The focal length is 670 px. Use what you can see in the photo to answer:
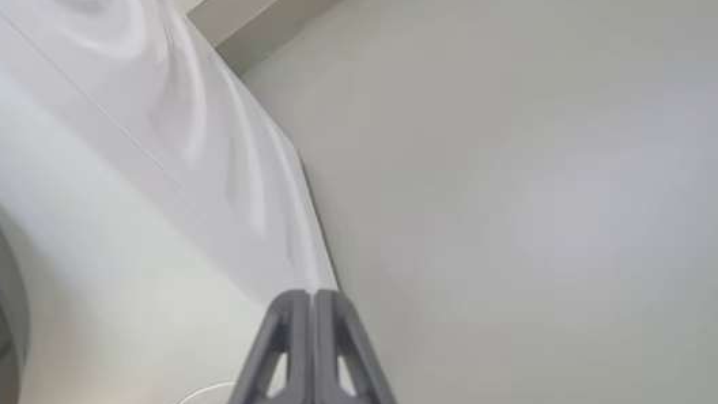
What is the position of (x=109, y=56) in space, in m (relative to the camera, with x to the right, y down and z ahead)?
(-0.191, -0.111, 0.499)

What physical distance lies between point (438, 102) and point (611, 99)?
21.7 cm

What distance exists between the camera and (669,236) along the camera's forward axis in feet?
1.89

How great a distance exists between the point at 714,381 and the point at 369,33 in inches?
29.38

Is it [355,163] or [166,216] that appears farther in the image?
[355,163]

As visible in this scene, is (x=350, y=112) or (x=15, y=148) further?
(x=350, y=112)

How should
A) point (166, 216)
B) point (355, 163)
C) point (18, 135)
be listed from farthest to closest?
point (355, 163) → point (166, 216) → point (18, 135)

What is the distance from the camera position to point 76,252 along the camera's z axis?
431mm

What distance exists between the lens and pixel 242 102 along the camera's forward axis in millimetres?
809

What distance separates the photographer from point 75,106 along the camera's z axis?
0.40 m

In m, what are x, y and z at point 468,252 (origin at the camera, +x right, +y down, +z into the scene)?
(0.104, 0.051, 0.679)

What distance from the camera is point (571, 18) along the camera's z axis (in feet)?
2.73

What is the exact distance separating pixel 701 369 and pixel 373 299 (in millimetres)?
309

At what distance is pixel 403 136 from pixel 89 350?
492 millimetres

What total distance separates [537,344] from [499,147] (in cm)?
25.6

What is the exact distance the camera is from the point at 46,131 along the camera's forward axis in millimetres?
379

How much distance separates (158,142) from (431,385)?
12.44 inches

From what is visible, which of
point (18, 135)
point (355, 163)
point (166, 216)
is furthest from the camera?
point (355, 163)

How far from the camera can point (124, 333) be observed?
484mm

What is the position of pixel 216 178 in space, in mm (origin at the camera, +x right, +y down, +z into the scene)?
(-124, -20, 564)

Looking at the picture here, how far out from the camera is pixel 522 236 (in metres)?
0.66

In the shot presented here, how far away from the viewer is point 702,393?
481 millimetres
